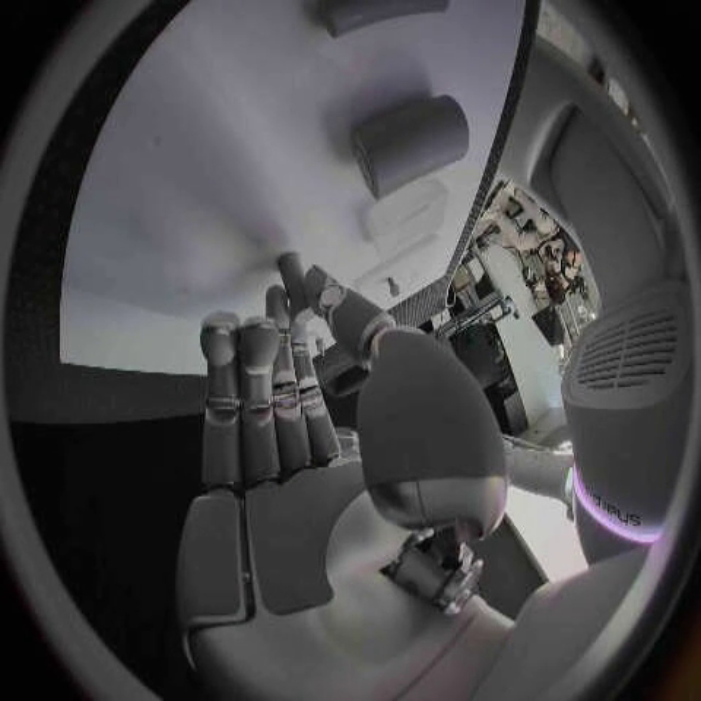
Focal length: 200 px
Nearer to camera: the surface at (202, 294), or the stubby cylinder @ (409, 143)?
The stubby cylinder @ (409, 143) is in front.

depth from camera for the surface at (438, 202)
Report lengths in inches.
Roughly 5.1in from the viewpoint.

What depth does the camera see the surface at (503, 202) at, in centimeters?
151.3cm.

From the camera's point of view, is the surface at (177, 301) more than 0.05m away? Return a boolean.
True

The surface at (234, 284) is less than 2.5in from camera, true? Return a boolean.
False

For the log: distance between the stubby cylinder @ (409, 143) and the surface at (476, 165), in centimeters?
Approximately 11.2cm.

